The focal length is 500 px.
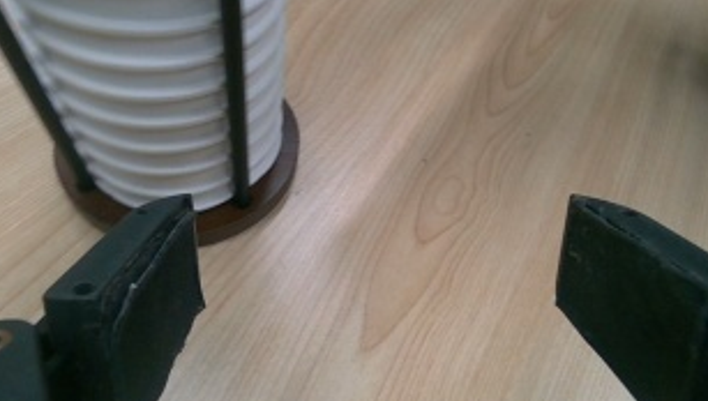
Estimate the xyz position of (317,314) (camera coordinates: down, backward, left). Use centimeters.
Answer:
(4.5, -19.8, 1.5)

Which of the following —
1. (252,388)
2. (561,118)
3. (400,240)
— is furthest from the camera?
(561,118)

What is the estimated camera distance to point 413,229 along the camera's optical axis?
229 millimetres

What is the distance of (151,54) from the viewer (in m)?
0.138

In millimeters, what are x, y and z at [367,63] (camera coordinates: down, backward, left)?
(-79, -290, -8)

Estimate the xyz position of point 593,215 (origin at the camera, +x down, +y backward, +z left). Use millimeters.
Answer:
(3, -87, -40)

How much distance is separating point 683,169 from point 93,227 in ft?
0.986

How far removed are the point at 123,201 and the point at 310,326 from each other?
90mm

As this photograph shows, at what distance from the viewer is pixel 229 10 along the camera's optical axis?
0.420 feet

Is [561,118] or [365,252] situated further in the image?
[561,118]

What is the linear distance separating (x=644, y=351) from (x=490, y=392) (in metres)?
0.128

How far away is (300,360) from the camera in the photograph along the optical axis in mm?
187

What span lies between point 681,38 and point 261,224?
33.1 cm

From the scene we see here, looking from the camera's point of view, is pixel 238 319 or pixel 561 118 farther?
pixel 561 118

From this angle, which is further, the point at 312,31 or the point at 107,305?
the point at 312,31

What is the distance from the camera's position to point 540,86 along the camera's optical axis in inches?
11.97

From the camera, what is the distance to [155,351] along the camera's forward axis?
78 millimetres

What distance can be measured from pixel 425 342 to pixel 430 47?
0.614ft

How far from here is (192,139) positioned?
0.169 metres

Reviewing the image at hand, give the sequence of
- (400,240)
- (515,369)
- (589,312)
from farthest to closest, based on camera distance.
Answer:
(400,240) → (515,369) → (589,312)

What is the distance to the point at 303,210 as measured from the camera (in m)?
0.225

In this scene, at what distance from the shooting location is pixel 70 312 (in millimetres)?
63

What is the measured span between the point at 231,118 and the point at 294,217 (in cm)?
7.0
